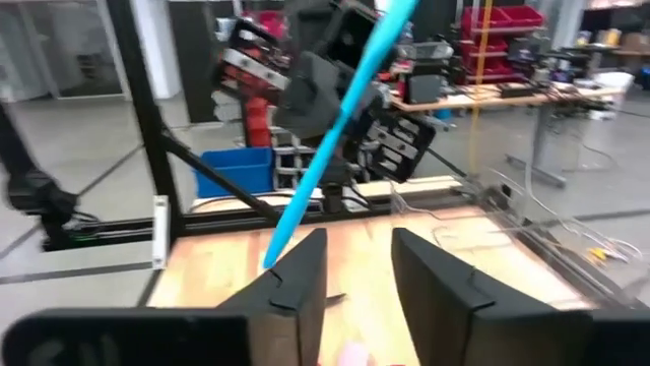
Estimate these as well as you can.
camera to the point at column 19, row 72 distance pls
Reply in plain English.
The depth is 15.8 ft.
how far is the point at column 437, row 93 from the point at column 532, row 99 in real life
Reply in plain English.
About 2.5 ft, straight-line.
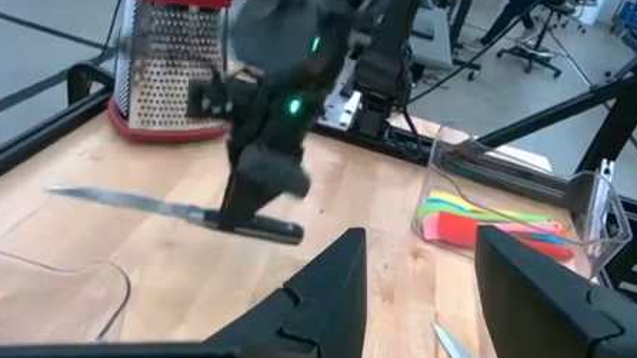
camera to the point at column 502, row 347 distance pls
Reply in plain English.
The depth is 0.3 ft.
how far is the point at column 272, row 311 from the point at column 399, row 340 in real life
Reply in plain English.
About 1.4 ft, straight-line.
